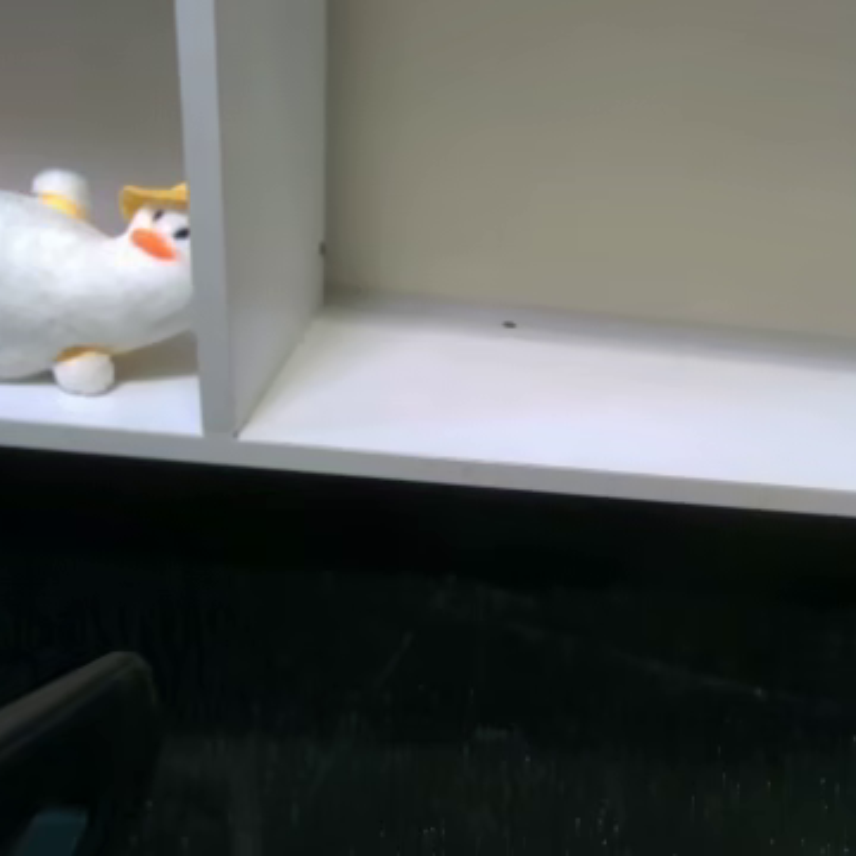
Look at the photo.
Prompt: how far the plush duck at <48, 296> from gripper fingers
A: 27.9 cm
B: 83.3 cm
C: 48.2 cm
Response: A

